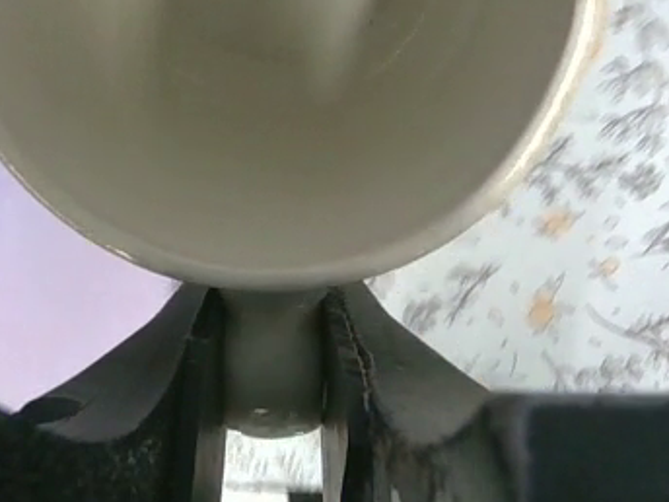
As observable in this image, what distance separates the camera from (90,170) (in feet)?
0.340

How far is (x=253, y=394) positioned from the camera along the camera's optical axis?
0.398 feet

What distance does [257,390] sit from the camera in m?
0.121

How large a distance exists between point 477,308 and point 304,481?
124 mm

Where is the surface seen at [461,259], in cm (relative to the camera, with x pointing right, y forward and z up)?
(6.1, 37.9, -0.3)

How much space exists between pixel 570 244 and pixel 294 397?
296 mm

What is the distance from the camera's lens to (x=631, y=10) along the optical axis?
14.03 inches

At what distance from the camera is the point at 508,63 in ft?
0.343

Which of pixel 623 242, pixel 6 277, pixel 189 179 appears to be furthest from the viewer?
pixel 623 242

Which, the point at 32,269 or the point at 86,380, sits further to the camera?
the point at 32,269

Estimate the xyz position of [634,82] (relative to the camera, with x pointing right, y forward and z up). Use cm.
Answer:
(14.4, 36.8, 8.1)

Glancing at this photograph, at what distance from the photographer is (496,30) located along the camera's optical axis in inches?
4.35

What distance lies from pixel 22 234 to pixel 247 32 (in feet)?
0.736

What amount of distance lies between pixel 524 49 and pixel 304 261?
0.041m

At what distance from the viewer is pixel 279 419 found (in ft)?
0.408

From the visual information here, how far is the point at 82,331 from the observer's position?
13.65 inches

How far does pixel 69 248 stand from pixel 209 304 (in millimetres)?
242

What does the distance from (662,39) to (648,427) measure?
375 millimetres

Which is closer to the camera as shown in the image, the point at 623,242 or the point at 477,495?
the point at 477,495

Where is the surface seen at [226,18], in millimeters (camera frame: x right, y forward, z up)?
(-20, 140, 44)

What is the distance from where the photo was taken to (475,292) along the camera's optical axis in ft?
1.265

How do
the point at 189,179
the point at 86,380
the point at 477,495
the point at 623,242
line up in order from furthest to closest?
the point at 623,242 > the point at 189,179 > the point at 86,380 > the point at 477,495
